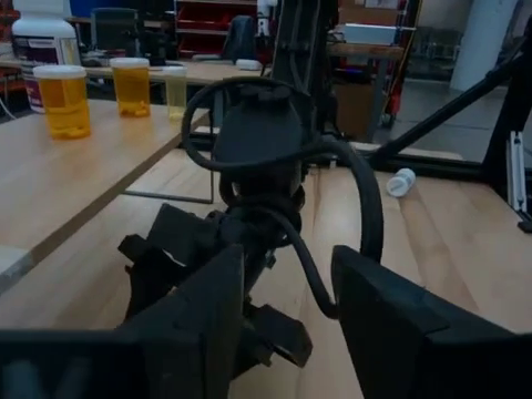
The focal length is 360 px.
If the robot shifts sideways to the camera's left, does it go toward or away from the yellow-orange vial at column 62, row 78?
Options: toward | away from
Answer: toward
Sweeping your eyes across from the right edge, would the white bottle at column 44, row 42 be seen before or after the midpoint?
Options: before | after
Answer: after
